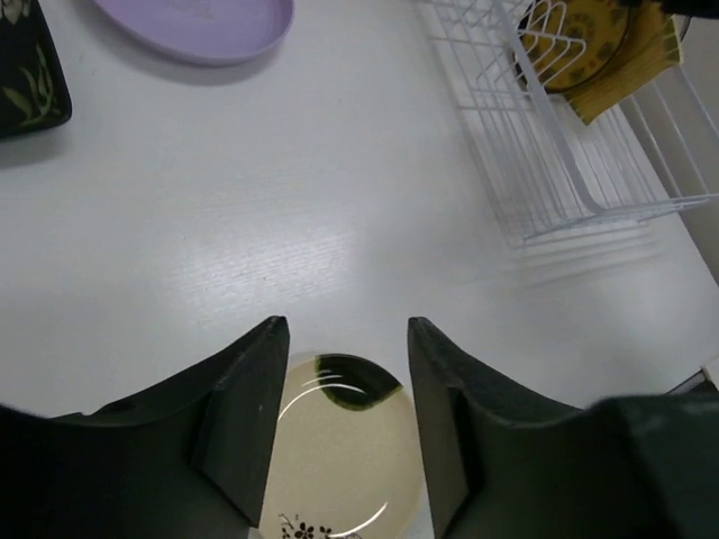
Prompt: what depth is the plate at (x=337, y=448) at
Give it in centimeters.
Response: 34.1 cm.

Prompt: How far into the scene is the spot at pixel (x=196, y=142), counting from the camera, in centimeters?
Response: 38.3 cm.

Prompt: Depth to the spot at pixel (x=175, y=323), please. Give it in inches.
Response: 12.9 in.

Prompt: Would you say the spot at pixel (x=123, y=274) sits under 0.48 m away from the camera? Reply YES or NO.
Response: YES.

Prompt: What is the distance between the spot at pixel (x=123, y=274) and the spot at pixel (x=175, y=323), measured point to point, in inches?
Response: 2.1 in.

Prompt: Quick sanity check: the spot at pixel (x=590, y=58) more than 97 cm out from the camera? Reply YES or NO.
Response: NO.

